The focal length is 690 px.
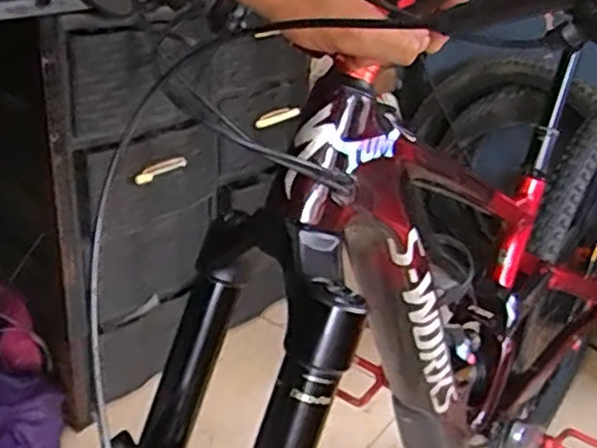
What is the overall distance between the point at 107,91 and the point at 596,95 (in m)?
1.131

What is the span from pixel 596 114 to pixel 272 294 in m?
0.935

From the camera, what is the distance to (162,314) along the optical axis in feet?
5.042

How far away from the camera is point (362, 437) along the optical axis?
4.985ft

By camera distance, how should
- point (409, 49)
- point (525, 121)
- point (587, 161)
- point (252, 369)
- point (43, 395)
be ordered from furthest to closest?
point (525, 121) > point (252, 369) > point (43, 395) > point (587, 161) > point (409, 49)

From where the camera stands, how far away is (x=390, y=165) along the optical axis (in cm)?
51.8

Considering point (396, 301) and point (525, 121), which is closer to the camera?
point (396, 301)

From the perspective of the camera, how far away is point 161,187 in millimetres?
1406

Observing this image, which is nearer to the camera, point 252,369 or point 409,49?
point 409,49

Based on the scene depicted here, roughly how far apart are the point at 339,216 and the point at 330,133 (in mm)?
59

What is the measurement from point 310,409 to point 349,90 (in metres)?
0.207

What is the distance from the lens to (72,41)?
1130 millimetres

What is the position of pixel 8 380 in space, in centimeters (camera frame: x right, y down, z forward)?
(-54.5, 29.1, 143.1)

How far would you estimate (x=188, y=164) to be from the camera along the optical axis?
1418 millimetres

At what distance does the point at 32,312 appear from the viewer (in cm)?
155.1

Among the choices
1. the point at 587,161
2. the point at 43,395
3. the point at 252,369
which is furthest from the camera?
the point at 252,369

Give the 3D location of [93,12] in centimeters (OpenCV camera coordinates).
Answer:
(-32.9, -34.4, 113.4)

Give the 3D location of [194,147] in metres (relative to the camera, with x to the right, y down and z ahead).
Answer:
(-0.206, -0.158, 1.418)

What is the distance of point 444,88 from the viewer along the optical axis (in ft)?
6.314

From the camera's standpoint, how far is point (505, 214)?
32.86 inches

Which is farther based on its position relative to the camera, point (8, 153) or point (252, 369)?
point (252, 369)

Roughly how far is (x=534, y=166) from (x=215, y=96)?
2.631 ft

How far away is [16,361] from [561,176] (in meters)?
1.146
